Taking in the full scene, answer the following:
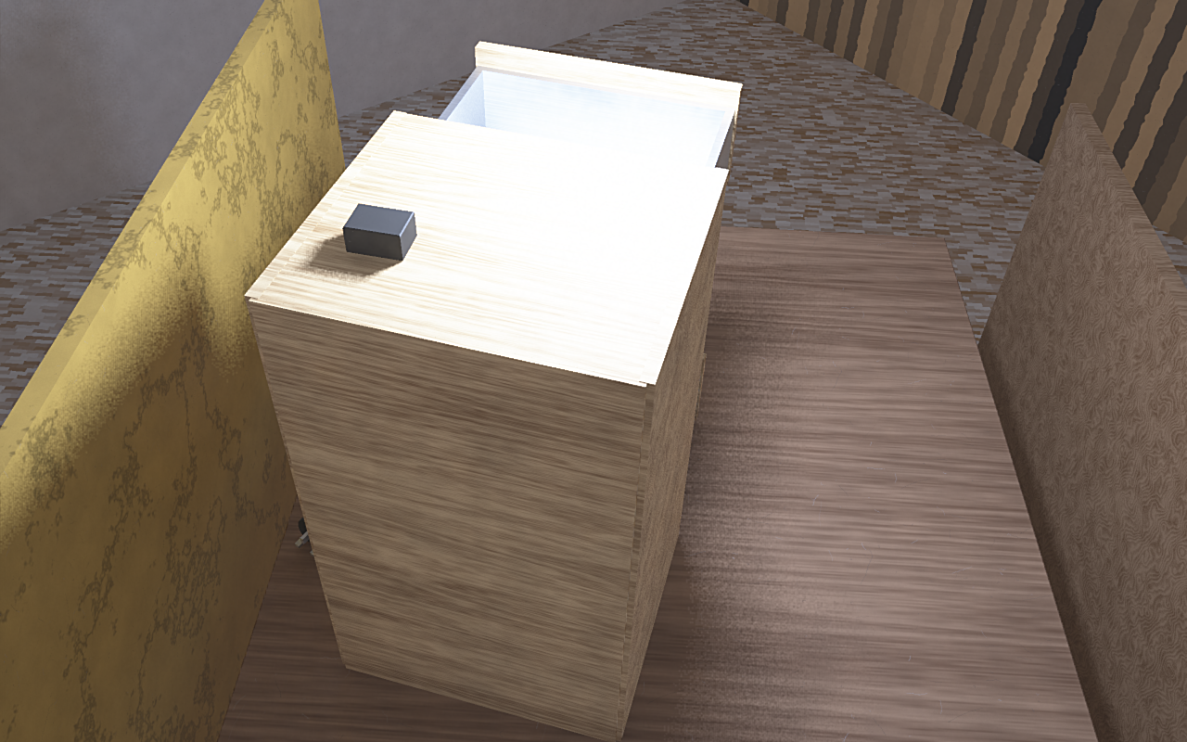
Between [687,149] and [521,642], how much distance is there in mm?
484

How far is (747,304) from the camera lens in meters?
1.472

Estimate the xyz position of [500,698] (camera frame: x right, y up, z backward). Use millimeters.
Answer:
(-89, -314, -1009)

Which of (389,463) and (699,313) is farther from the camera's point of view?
(699,313)

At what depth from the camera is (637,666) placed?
101.0cm

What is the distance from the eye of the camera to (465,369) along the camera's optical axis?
705 mm

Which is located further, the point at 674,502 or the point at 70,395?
the point at 674,502

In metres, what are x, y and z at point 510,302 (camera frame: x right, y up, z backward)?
(-0.057, 0.047, -0.724)

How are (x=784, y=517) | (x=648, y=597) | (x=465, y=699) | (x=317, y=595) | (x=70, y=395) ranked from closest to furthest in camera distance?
1. (x=70, y=395)
2. (x=648, y=597)
3. (x=465, y=699)
4. (x=317, y=595)
5. (x=784, y=517)

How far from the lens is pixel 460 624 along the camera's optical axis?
36.81 inches

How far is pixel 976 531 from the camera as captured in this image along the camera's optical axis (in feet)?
3.932

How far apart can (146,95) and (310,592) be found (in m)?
2.398

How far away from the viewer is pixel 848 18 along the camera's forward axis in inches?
148.70

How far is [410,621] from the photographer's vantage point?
956 millimetres

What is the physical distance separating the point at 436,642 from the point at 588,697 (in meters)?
0.148

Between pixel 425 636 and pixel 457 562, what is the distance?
138 mm

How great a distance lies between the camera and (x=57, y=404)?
0.796 meters
